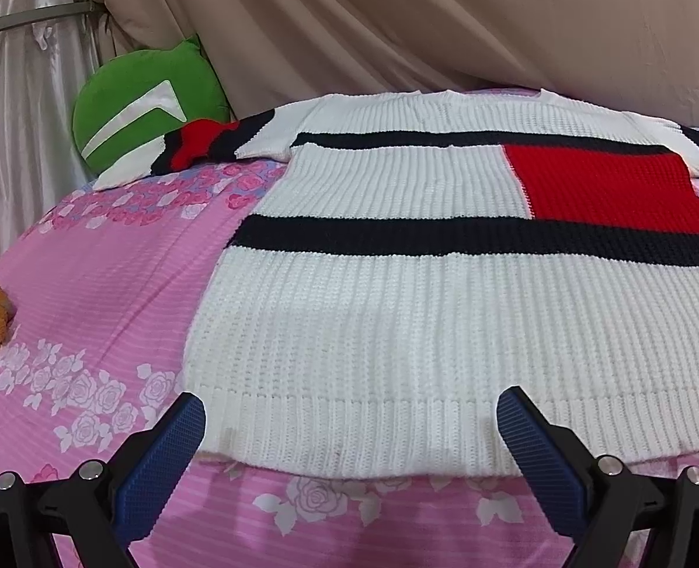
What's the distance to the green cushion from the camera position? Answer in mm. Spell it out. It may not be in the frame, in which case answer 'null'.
Five hundred ninety-two millimetres.

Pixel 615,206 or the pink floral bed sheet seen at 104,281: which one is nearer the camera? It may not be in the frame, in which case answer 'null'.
Pixel 615,206.

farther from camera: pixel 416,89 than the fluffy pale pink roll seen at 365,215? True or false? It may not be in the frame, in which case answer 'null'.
null

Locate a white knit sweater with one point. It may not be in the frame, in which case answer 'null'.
407,328

